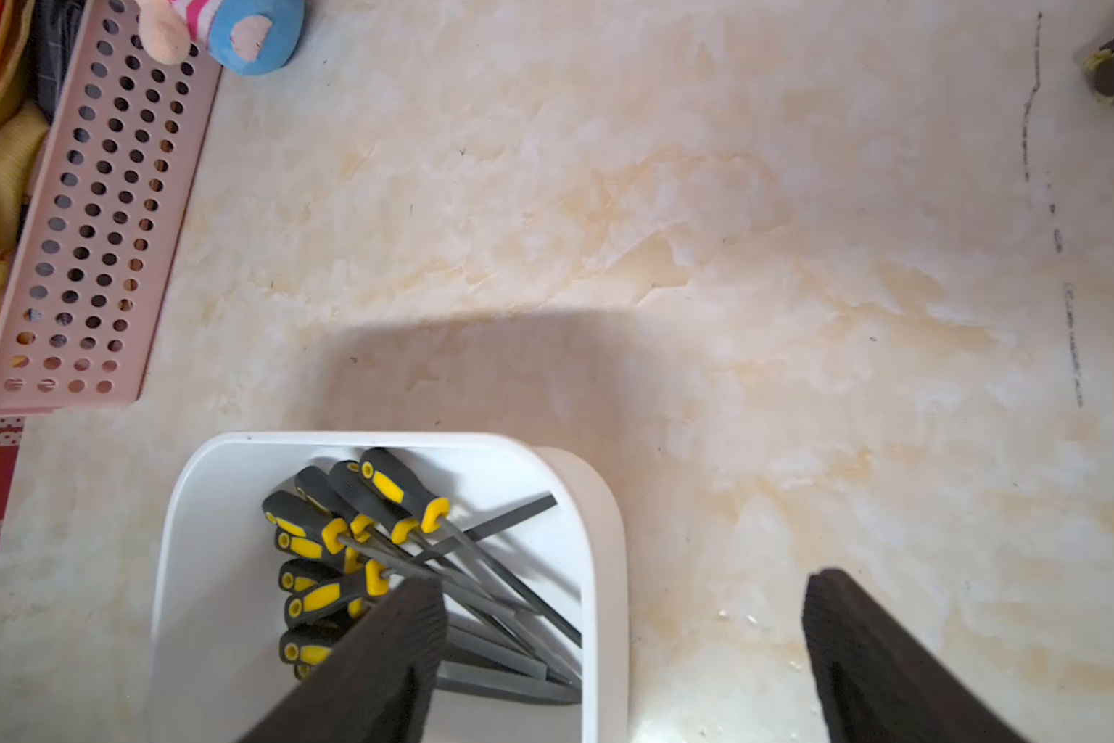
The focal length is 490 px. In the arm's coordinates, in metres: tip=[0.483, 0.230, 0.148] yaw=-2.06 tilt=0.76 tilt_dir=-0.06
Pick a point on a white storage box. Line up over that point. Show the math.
White storage box: pixel (218, 675)
Spot straight below the gripper: (730, 522)
Error right in the image ≈ -0.254 m
Error up in the image ≈ -0.079 m
Image right, in the arm's axes = (cos(yaw), sin(yaw)) = (cos(-2.06), sin(-2.06)) = (-0.470, -0.883)
Image up, in the arm's axes = (-sin(yaw), cos(yaw)) = (0.883, -0.470)
Move = error right · image right + error up · image up = -0.254 · (-0.470, -0.883) + (-0.079) · (0.883, -0.470) = (0.050, 0.261) m
New position = tip + move = (0.483, 0.230) + (0.050, 0.261) = (0.533, 0.491) m
Length of the move = √(0.050² + 0.261²) = 0.266 m
Lined up before the move (within 0.02 m)? 0.266 ≥ 0.02, so no
